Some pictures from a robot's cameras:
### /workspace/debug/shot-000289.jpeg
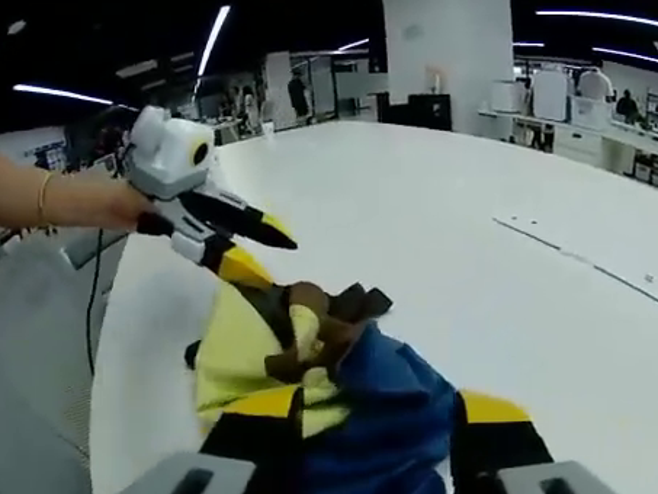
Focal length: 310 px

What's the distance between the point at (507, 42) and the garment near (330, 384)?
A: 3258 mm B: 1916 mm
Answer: A
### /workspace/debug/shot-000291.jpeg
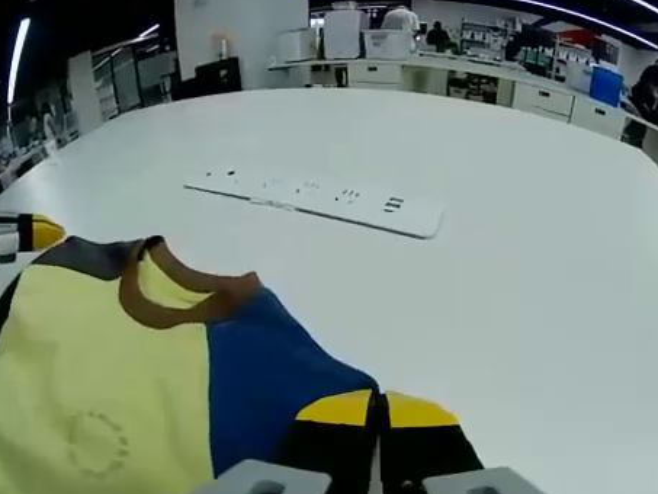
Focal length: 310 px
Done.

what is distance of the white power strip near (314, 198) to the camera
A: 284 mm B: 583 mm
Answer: A
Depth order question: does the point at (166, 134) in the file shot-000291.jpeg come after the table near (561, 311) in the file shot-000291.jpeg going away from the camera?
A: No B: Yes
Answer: B
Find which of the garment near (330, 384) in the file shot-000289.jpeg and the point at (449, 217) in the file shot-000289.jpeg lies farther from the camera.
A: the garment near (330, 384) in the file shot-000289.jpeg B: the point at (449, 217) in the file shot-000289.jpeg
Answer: B
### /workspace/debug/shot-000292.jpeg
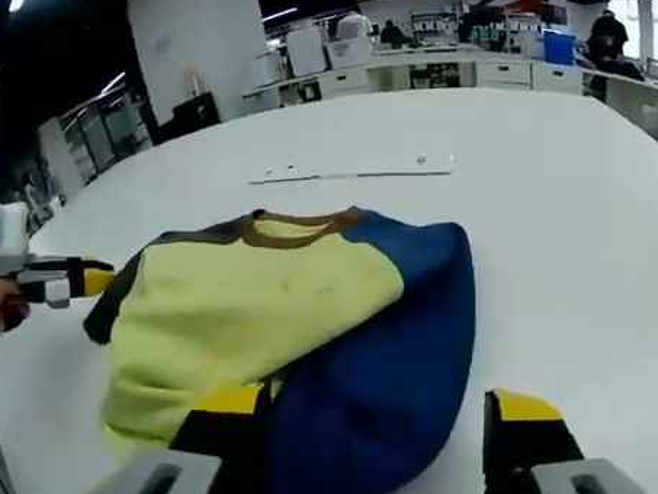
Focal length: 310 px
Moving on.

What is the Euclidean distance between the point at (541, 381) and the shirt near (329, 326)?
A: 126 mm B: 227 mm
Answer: A
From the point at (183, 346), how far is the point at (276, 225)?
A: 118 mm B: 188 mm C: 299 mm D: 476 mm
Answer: B
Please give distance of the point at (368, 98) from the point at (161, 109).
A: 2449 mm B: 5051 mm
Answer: A
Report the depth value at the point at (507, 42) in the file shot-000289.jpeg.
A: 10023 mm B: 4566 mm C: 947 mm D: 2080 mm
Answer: D
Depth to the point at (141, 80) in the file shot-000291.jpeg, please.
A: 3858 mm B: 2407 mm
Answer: A
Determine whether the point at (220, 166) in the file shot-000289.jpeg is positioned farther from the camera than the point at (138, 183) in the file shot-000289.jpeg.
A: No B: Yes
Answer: B
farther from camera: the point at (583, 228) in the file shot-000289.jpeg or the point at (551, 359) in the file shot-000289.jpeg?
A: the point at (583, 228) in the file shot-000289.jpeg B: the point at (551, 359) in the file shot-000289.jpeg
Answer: A
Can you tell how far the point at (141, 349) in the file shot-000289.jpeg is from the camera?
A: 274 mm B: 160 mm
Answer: A
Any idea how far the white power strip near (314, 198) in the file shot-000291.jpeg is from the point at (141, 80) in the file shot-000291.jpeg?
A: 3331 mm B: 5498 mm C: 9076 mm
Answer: B
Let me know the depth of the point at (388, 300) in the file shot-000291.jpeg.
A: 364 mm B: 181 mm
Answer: B
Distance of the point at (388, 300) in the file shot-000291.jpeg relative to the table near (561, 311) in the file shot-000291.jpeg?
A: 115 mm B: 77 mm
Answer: A
